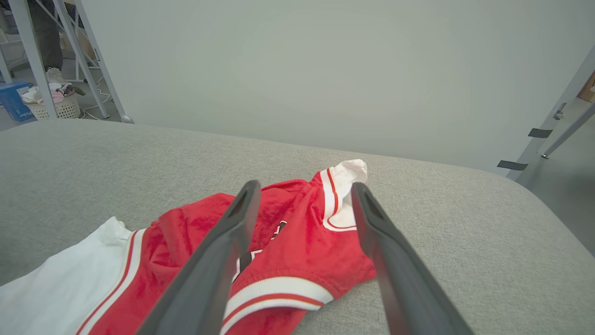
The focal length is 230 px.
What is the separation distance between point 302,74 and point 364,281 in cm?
47.5

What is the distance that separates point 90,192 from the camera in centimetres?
29.0

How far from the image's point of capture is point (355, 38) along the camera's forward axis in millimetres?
479

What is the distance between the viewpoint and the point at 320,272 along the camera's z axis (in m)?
0.175

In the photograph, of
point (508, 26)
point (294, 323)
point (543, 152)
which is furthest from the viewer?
point (543, 152)

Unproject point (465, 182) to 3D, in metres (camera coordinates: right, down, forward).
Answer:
(0.273, 0.026, 0.365)

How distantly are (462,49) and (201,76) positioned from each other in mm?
615

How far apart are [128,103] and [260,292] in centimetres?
84.9

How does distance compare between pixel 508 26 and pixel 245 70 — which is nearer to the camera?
pixel 508 26

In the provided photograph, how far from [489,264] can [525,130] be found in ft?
1.477

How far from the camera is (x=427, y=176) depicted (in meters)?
0.368

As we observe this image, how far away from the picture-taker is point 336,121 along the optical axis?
0.599 m

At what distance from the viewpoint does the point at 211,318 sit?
0.059 m

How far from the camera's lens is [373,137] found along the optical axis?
60.1cm

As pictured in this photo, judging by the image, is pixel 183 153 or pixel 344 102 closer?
pixel 183 153

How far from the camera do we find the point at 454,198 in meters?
0.324

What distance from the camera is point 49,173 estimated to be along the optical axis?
319mm

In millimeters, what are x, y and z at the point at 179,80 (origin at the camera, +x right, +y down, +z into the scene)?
(-335, -246, 645)

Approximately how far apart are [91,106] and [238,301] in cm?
187.5

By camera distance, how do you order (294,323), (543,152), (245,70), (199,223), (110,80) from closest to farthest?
(294,323) < (199,223) < (245,70) < (110,80) < (543,152)

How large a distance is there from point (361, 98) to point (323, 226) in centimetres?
41.4

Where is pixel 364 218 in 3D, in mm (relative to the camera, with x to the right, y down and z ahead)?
(25, 19, 86)
